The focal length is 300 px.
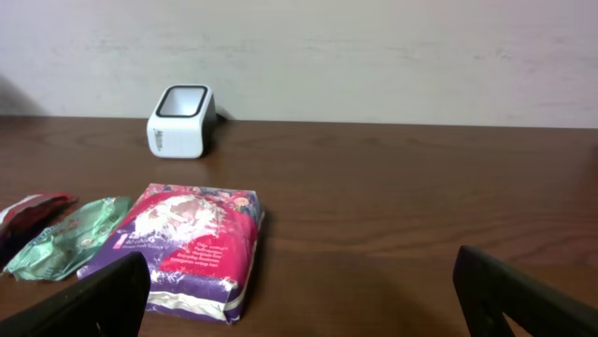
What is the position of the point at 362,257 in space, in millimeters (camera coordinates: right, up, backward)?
(68, -93, -311)

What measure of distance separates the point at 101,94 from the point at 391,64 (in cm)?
57.7

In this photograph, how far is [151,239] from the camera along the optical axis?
25.3 cm

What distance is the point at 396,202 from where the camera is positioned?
15.24 inches

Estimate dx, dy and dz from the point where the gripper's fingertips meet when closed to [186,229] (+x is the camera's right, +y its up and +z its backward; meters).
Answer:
(-0.094, -0.019, -0.165)

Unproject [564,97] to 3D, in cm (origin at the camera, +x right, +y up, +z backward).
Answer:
(48.8, 12.6, -54.5)

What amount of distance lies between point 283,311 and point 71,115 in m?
0.656

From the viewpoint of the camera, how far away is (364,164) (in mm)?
468

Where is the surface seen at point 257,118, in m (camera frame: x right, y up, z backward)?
(-0.079, 0.099, -0.617)

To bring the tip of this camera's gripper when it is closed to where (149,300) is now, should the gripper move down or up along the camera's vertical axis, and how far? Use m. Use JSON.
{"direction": "down", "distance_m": 0.070}

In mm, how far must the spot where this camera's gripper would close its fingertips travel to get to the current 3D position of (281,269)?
216

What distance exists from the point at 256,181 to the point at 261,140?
0.127m

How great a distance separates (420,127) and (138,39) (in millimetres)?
553

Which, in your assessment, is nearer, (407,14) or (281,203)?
(281,203)

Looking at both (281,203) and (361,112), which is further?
(361,112)

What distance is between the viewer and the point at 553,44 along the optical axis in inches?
19.74

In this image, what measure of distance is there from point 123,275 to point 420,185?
400 millimetres

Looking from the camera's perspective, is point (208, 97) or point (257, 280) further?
point (208, 97)

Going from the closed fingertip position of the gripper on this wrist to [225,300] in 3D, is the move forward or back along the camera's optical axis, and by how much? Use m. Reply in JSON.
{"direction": "forward", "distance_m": 0.131}

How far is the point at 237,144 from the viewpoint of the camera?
20.79 inches

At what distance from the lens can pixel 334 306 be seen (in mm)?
265

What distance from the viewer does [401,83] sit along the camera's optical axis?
0.555 m

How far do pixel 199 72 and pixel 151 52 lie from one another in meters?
0.093

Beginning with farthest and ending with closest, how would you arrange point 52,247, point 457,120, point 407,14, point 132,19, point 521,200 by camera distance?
point 457,120
point 132,19
point 407,14
point 521,200
point 52,247

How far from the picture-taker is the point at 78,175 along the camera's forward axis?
45.1cm

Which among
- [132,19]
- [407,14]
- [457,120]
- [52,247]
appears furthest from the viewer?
[457,120]

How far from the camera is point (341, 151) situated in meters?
0.504
